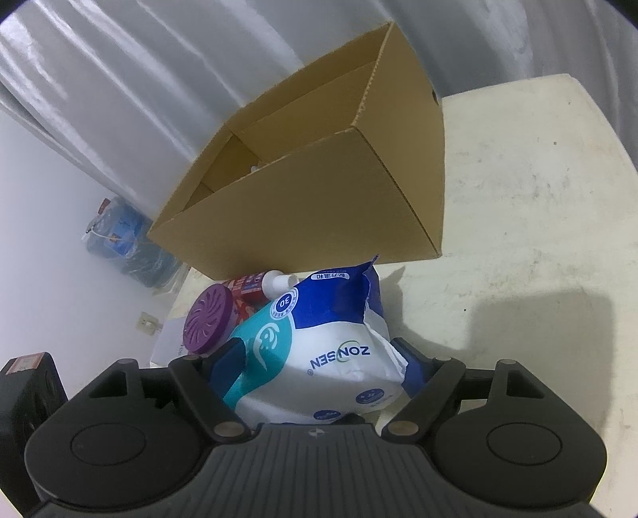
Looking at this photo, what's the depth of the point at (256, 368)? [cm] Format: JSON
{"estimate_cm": 12.4}
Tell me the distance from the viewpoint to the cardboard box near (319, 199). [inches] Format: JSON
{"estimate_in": 7.2}
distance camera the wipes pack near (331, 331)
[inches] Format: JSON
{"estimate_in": 4.6}
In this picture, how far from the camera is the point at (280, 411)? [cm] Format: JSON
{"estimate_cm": 12.0}
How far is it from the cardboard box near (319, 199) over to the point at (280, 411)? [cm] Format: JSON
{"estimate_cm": 12.5}
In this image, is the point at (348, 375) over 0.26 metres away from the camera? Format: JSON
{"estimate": false}
